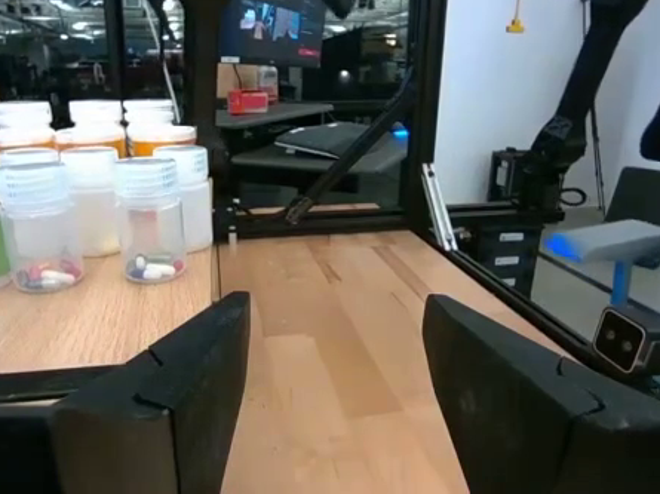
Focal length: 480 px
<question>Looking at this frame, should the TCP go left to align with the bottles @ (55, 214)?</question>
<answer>Yep.</answer>
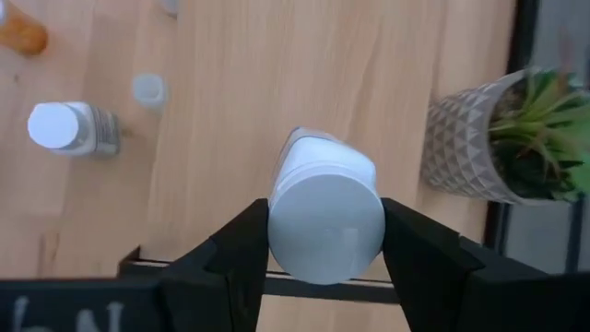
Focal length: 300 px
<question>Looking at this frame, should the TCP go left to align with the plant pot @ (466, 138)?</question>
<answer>Nope.</answer>
